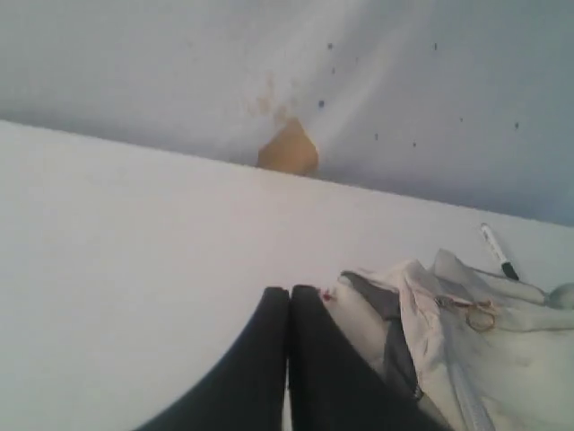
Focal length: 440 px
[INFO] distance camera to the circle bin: circle bin not visible
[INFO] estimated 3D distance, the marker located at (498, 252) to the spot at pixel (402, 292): 331 millimeters
